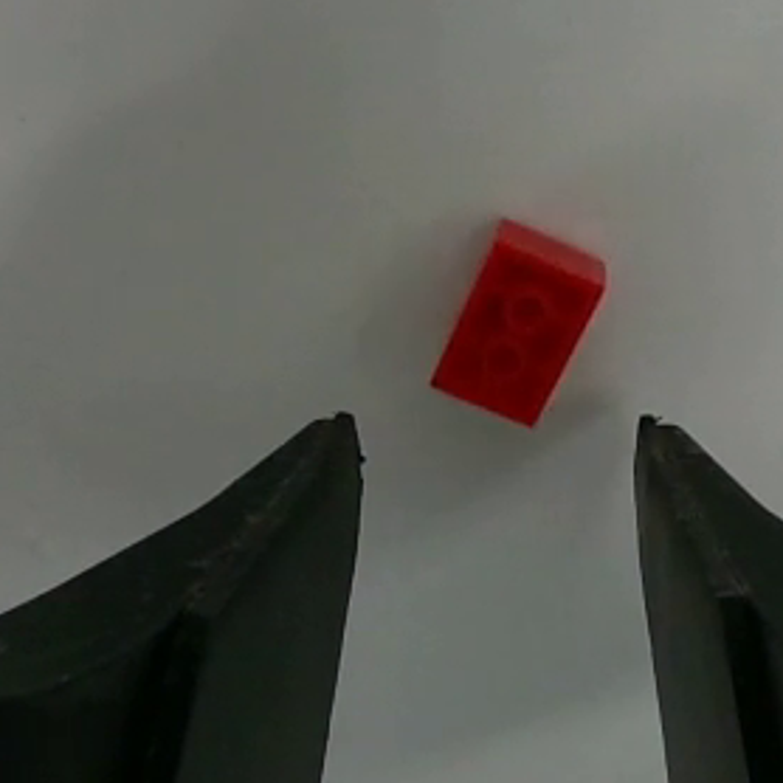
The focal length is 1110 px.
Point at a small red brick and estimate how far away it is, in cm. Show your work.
Position in the image: (536, 294)
Edge pixels: (486, 407), (558, 241)
Apparent size = sqrt((558 - 486)^2 + (407 - 241)^2) = 181 px
Physical size ≈ 2.5 cm
Distance from the camera = focal length * physical size / apparent size = 1110 * 2.5 / 181 = 15.3 cm
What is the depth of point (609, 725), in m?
0.19
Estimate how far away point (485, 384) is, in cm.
15.3
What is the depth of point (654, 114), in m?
0.14
